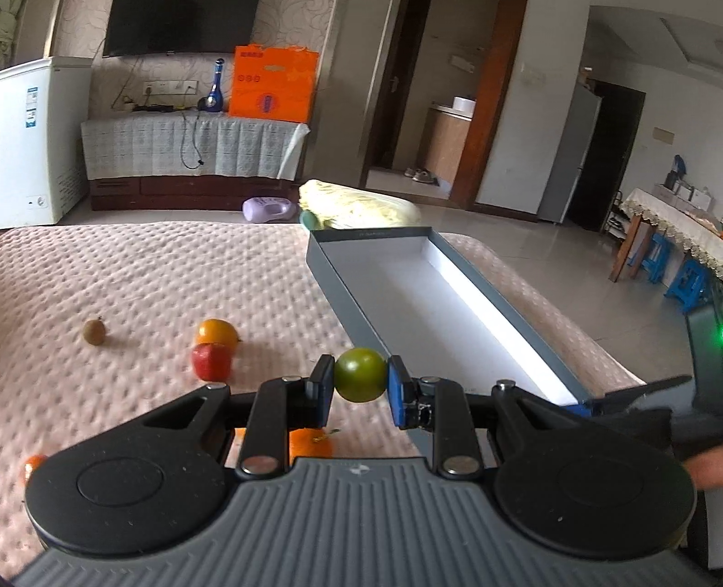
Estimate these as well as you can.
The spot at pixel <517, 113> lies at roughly 226.4 centimetres from the camera.
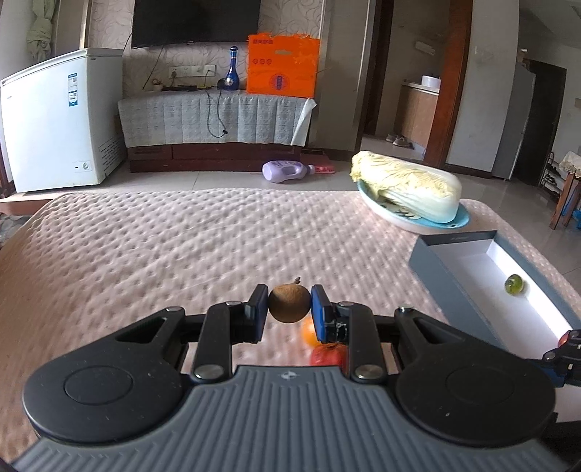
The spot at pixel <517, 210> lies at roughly 191.1 centimetres from the camera.
